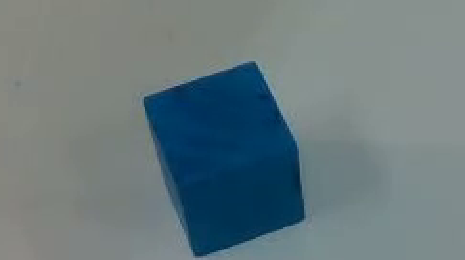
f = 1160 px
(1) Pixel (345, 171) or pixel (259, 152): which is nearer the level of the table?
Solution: pixel (345, 171)
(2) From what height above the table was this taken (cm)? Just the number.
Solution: 39.1
